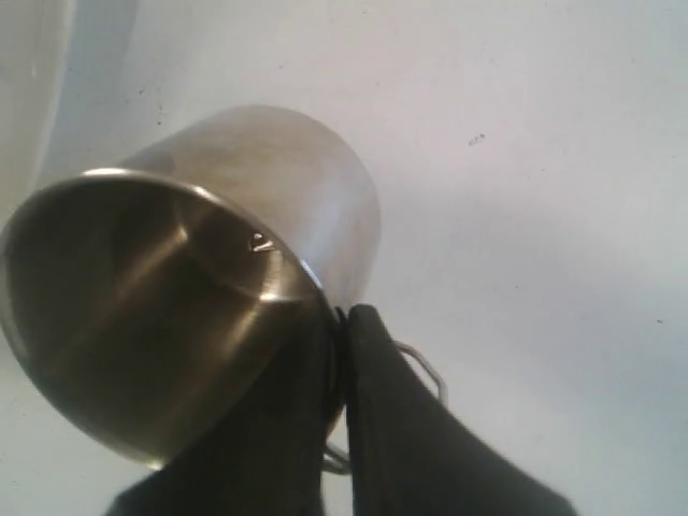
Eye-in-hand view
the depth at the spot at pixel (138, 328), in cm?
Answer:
Somewhere near 16.2 centimeters.
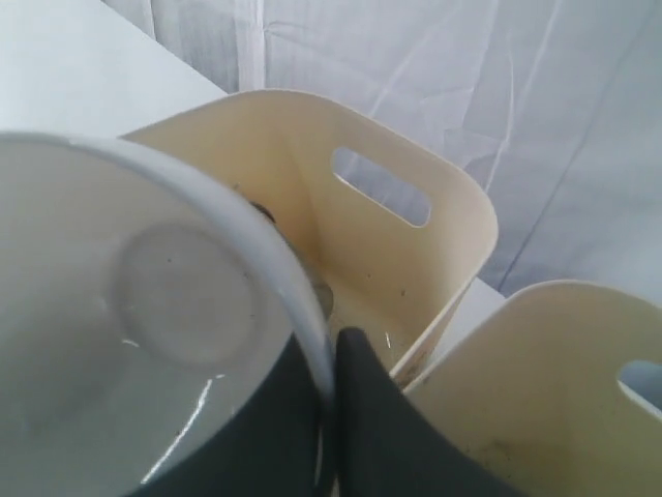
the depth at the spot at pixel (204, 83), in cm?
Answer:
Somewhere near 58.3 centimeters.
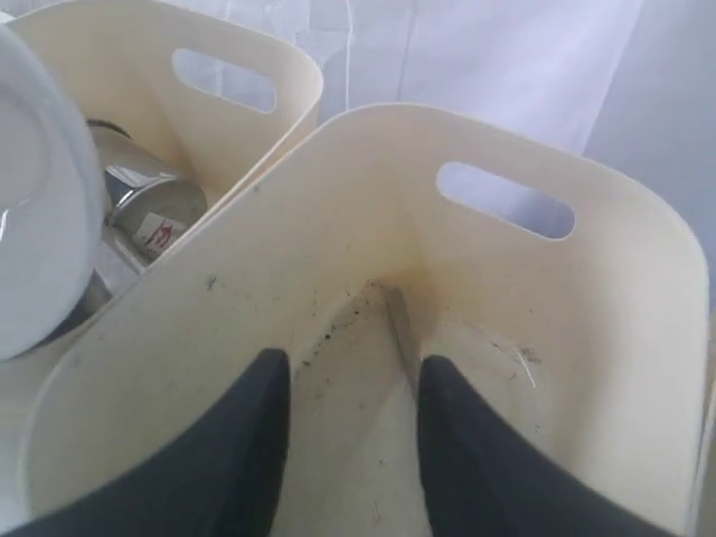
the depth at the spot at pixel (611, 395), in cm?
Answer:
Somewhere near 24.3 centimeters.
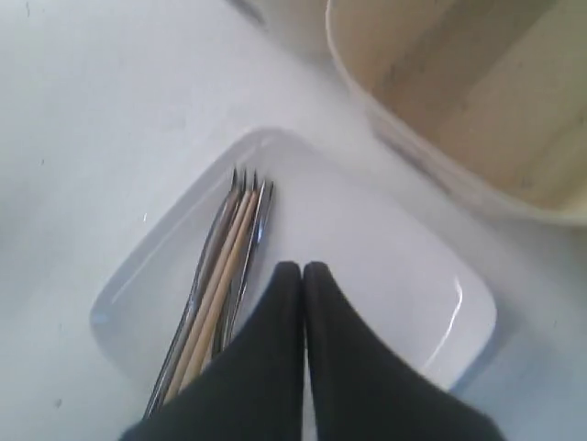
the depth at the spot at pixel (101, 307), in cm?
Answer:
Somewhere near 35.9 centimeters.
